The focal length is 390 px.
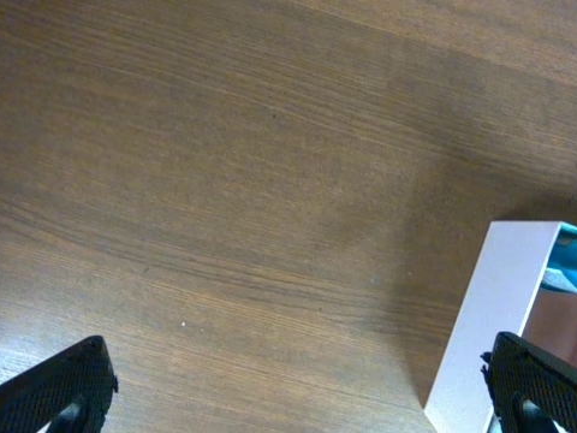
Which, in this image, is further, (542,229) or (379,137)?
(379,137)

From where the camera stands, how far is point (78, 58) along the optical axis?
1.192ft

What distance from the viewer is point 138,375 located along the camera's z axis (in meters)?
0.356

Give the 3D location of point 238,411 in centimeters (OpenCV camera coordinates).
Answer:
(-4.5, 17.8, 35.6)

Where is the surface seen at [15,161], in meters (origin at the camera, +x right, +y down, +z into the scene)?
(-0.248, -0.050, 0.361)

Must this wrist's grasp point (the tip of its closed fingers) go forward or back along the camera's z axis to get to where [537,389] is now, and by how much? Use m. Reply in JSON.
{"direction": "back", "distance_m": 0.021}

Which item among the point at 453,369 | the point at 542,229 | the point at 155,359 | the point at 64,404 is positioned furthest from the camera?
the point at 155,359

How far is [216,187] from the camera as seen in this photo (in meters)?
0.360

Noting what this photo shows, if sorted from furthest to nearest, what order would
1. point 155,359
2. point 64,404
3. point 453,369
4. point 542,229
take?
point 155,359 → point 453,369 → point 542,229 → point 64,404

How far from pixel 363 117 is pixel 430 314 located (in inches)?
7.64

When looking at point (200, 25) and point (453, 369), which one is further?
point (200, 25)

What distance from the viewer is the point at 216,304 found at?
0.357 metres

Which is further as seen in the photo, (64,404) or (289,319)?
(289,319)

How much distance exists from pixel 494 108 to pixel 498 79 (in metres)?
0.028

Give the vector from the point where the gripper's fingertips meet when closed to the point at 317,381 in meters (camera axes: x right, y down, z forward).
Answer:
(0.024, 0.118, 0.261)

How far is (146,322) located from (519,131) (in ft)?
1.286

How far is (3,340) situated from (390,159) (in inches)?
15.25

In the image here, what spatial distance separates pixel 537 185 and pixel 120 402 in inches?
17.17

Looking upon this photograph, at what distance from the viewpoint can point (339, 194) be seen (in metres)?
0.359

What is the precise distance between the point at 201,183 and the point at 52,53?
18.2 cm

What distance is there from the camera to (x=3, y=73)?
363mm

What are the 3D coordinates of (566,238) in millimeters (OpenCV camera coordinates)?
(195, 16, 263)

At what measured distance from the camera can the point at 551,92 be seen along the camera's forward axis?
363 millimetres

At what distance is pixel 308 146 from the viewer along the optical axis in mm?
360

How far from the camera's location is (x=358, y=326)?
0.357 m

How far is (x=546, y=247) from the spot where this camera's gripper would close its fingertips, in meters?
0.251

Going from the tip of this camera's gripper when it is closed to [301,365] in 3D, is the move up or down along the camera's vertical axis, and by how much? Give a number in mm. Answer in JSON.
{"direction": "down", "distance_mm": 102}
